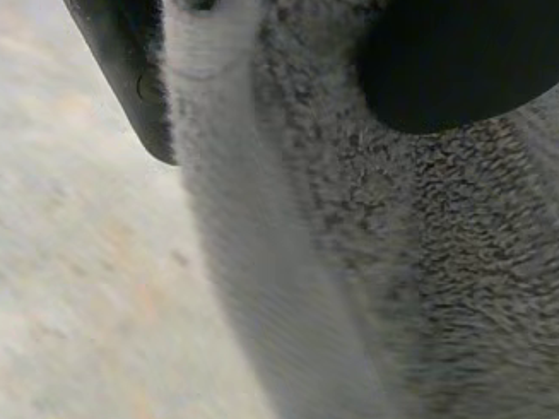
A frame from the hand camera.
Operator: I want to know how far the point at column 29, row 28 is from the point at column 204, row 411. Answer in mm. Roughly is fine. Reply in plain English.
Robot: Just about 474 mm.
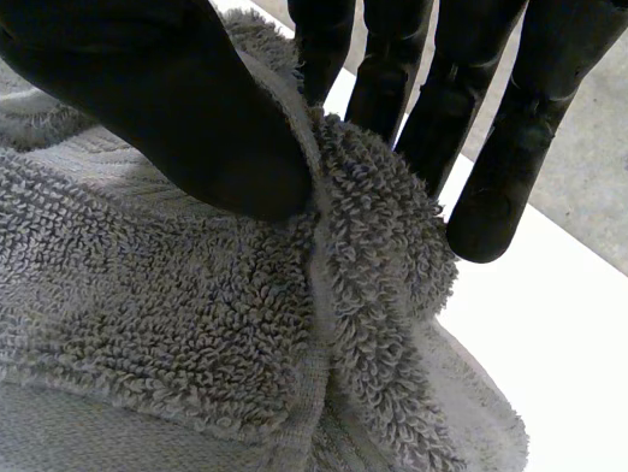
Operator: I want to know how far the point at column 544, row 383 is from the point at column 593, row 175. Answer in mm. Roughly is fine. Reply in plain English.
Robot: Just about 290 mm.
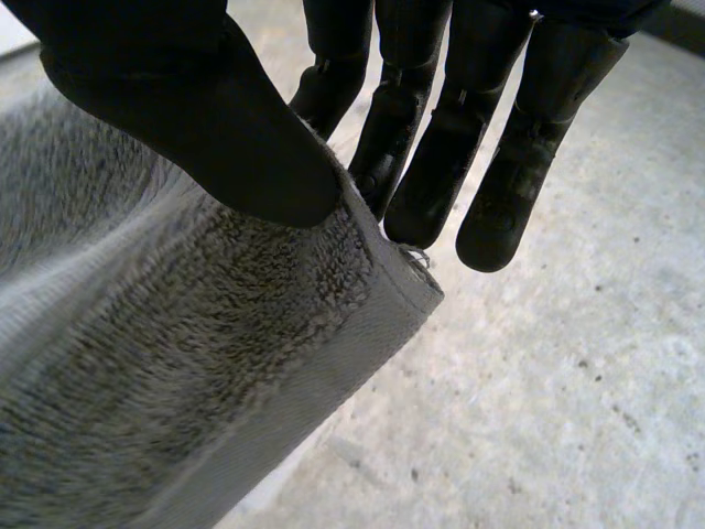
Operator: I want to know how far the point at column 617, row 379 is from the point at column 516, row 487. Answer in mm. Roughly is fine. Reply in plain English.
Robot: Just about 200 mm.
